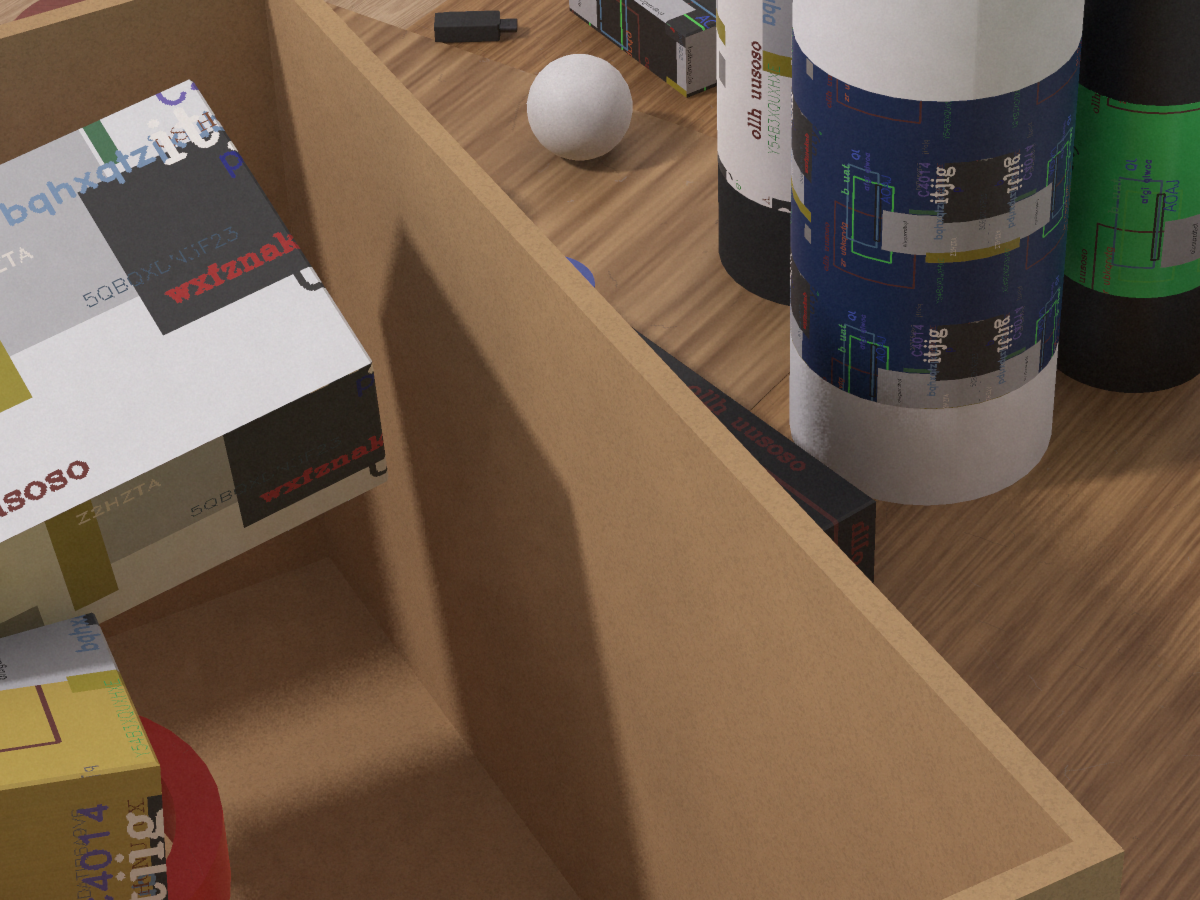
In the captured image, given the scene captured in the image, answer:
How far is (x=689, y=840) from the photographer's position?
772 mm

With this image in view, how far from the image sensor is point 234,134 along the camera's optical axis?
87.9cm

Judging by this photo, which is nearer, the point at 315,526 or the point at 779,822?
the point at 779,822

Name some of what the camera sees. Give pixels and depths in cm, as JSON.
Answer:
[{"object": "ball", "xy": [579, 107], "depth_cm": 113.9}]

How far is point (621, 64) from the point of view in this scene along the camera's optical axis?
122.0cm

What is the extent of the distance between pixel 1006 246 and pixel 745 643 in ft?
0.933

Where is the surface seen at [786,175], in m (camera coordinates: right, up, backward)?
(0.064, 0.094, -1.056)

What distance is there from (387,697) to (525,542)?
5.60 inches

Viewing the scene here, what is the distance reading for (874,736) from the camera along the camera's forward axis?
0.650 meters

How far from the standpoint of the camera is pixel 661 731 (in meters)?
0.765

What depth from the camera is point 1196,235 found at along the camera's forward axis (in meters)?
1.009

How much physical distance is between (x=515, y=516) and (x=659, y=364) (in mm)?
119

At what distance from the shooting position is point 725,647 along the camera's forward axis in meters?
0.709

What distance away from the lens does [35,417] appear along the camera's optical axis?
0.728 meters

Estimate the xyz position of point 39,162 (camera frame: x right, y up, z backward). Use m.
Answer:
(-0.140, 0.072, -0.766)

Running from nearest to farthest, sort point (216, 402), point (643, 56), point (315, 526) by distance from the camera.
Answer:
point (216, 402) → point (315, 526) → point (643, 56)

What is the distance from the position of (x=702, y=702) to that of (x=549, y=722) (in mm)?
116

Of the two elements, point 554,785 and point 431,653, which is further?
point 431,653
